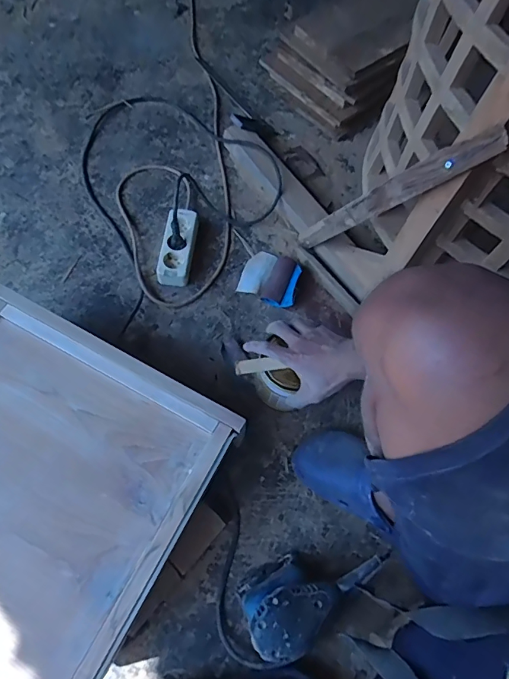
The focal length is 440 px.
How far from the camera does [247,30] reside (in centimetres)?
114.9

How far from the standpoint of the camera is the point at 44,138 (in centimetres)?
96.2

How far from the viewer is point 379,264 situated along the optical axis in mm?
737

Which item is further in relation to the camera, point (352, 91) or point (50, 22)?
point (50, 22)

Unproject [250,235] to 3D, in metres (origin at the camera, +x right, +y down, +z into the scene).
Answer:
(-0.008, -0.209, 0.892)

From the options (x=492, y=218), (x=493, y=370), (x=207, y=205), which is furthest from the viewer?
(x=207, y=205)

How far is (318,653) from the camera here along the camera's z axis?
624 millimetres

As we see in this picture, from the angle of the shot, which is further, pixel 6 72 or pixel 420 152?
pixel 6 72

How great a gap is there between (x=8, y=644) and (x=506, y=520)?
523 millimetres

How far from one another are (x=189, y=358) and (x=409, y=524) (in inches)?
20.32

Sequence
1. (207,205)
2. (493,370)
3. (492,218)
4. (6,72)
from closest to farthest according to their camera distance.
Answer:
1. (493,370)
2. (492,218)
3. (207,205)
4. (6,72)

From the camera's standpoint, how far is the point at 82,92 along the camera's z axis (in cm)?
101.8

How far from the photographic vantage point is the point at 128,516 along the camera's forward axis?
0.546 metres

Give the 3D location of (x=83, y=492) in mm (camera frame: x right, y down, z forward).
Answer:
(-213, 191, 551)

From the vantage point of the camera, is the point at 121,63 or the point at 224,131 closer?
the point at 224,131

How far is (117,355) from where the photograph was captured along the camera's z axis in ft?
2.016

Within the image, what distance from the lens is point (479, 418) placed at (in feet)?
0.805

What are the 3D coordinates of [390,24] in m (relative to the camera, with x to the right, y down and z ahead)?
(0.306, -0.712, 1.000)

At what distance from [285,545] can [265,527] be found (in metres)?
0.039

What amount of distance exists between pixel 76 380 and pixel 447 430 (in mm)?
497

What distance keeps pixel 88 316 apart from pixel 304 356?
16.40 inches

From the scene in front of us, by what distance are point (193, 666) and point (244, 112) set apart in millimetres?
1060

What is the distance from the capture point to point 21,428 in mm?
575
